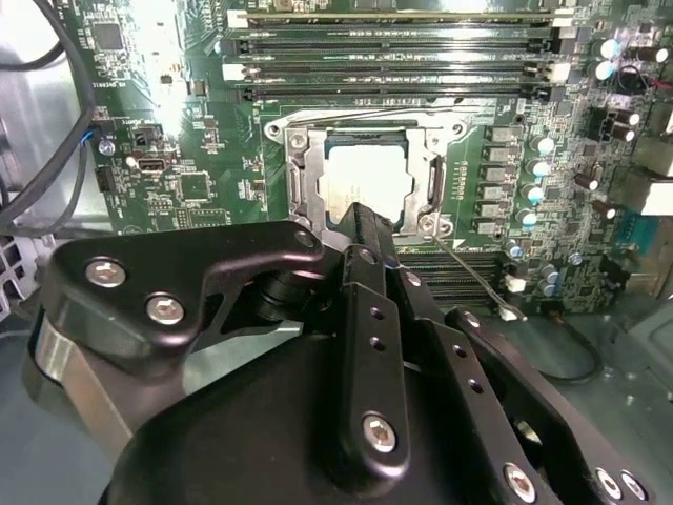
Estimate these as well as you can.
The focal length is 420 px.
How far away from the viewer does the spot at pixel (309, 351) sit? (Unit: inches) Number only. 3.3
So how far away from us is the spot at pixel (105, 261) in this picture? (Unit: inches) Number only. 2.9
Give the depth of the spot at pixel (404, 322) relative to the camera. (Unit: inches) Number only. 4.3
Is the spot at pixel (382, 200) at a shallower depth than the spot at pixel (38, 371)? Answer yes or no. No.
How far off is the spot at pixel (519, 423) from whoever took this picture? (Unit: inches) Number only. 3.9
